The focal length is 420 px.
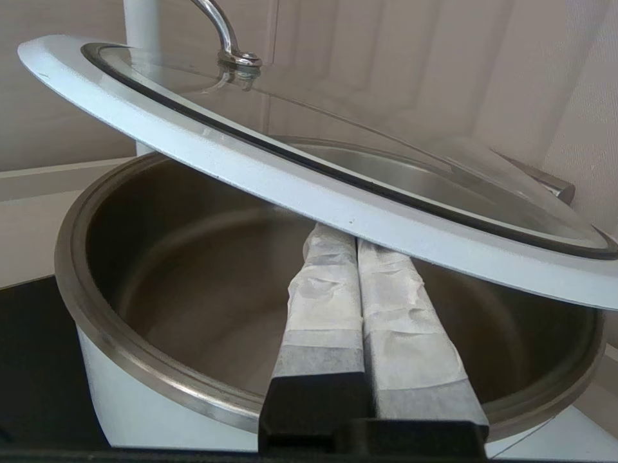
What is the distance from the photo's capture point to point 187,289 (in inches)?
13.75

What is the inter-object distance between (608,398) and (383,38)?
439 mm

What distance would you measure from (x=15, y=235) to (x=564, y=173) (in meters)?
0.526

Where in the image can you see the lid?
(356, 193)

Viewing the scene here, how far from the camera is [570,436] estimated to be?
17.5cm

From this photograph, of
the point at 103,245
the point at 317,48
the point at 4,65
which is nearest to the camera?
the point at 103,245

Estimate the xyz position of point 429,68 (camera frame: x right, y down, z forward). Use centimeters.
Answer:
(13.3, -18.1, 45.6)

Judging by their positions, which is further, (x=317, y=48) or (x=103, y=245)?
(x=317, y=48)

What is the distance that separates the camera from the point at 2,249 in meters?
0.392

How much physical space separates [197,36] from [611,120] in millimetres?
503

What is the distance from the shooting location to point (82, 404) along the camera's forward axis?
257 millimetres

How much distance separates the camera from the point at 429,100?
1.512 ft

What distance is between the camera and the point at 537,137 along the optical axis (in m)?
0.379

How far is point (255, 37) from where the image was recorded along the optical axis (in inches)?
24.98

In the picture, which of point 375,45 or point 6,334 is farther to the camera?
point 375,45

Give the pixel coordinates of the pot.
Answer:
(119, 379)

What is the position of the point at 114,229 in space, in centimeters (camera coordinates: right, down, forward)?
(-13.2, -0.1, 28.3)

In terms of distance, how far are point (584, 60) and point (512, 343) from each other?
0.248 meters

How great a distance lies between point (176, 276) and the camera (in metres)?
0.354
